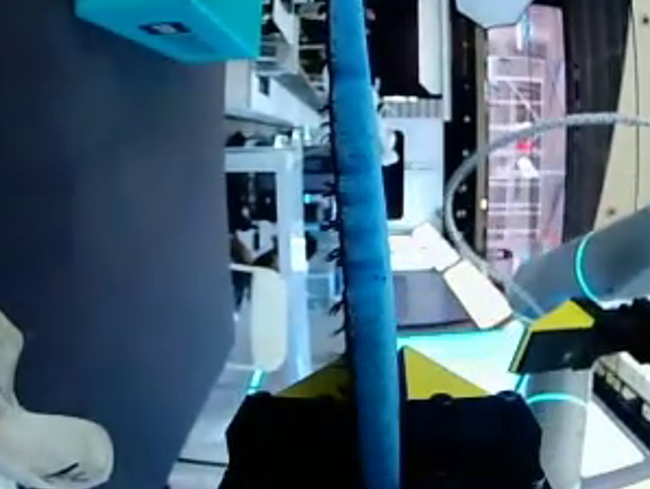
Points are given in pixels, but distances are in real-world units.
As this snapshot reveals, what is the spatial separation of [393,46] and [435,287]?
3.67 m

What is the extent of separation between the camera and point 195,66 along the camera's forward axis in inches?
31.59

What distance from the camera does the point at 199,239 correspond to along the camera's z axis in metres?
0.89

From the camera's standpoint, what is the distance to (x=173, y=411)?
0.70 meters

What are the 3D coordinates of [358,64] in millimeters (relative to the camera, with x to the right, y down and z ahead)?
(6, -32, 78)

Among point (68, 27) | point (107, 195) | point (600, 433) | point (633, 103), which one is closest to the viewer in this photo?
point (68, 27)

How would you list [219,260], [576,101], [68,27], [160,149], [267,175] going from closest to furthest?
[68,27] → [160,149] → [219,260] → [267,175] → [576,101]

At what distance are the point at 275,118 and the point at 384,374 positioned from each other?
11.907 ft

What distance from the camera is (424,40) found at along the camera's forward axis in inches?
247.15

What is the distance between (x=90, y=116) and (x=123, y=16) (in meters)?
0.12

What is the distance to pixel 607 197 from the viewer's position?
518.6 centimetres

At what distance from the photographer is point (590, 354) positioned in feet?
0.56

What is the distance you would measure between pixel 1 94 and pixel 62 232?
0.16 meters

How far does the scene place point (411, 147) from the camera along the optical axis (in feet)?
23.05

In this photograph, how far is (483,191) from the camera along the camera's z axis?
6.62 metres

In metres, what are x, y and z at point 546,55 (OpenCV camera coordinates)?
(3.318, -2.798, 5.957)

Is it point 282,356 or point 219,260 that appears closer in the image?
point 219,260

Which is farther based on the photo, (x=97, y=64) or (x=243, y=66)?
(x=243, y=66)

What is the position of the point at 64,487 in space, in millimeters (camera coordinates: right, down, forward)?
(-116, 110, 159)

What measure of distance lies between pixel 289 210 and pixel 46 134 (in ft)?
6.03

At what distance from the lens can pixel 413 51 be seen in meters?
6.33

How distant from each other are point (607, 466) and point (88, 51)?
3.87m

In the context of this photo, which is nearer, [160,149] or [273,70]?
[160,149]
